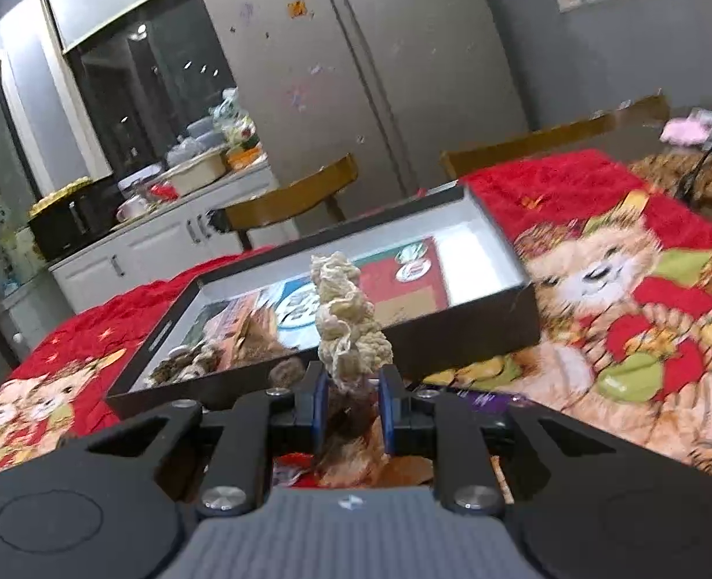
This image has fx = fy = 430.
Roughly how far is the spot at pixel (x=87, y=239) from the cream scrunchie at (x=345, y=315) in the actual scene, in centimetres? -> Roughly 218.8 centimetres
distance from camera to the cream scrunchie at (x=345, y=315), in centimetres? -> Roughly 14.0 centimetres
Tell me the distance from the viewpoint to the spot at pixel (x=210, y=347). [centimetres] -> Roughly 35.3 centimetres
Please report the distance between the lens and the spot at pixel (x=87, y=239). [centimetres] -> Roughly 185.3 centimetres
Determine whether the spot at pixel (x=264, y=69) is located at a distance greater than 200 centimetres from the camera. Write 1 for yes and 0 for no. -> 0
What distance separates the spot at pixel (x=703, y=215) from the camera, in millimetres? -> Roughly 296 millimetres
